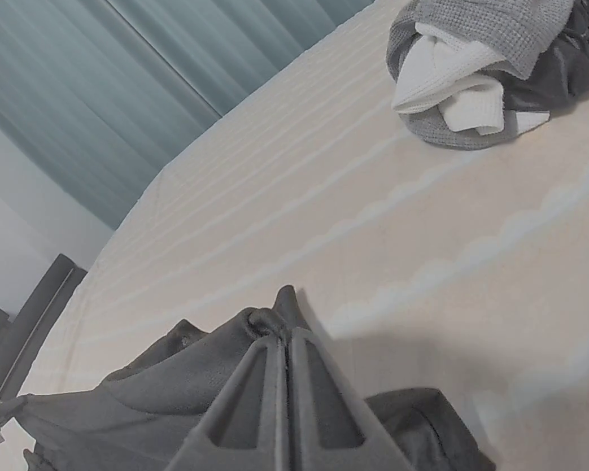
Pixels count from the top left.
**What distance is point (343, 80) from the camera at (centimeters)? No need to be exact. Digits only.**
47

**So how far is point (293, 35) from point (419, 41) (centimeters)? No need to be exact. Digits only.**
122

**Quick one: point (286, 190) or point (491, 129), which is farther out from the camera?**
point (286, 190)

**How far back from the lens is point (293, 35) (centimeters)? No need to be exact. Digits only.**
116

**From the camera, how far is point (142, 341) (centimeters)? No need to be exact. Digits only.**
35

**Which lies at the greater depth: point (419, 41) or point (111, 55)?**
point (111, 55)

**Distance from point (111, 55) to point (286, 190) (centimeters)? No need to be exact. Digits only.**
165

